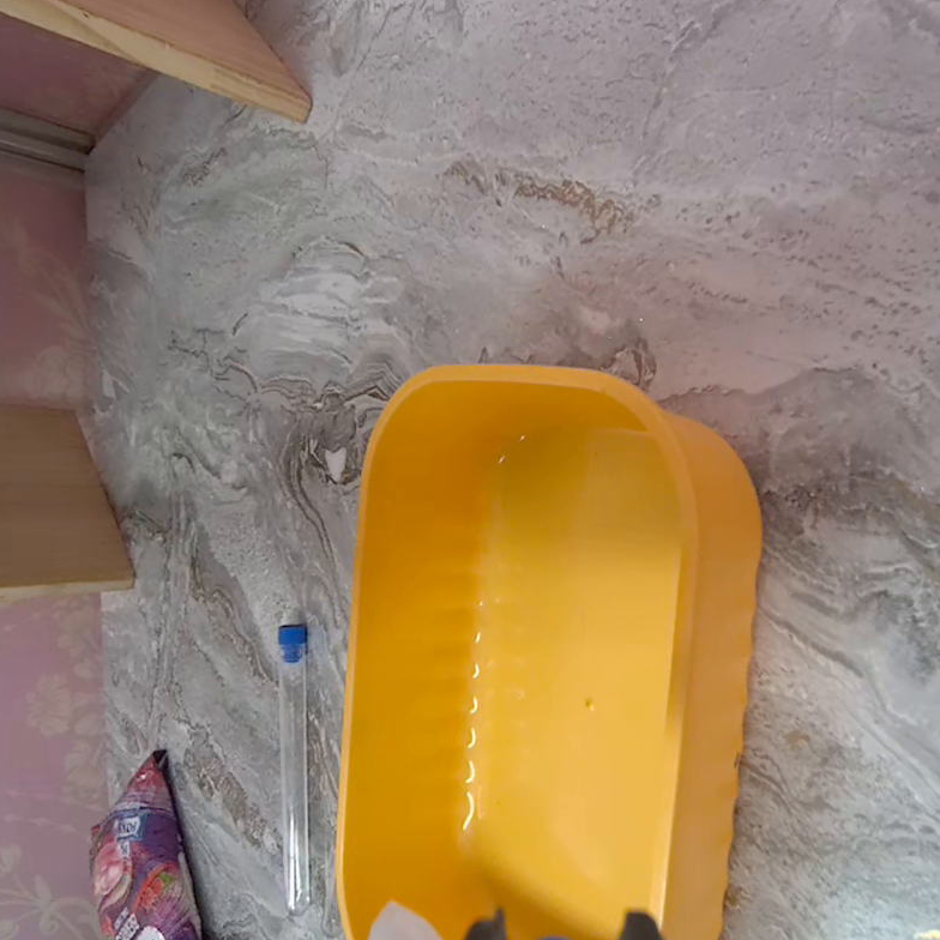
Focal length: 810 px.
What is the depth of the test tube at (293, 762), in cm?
46.4
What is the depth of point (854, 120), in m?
0.26
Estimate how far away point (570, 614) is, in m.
0.34
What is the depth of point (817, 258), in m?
0.27
